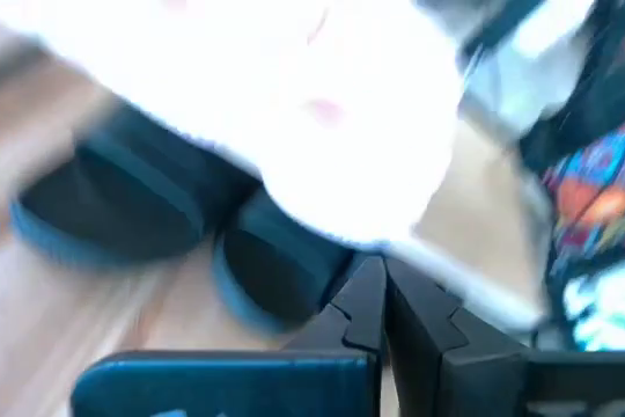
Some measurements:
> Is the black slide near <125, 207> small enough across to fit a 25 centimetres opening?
Yes.
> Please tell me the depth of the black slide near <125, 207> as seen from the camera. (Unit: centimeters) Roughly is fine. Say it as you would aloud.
Twenty-five centimetres.
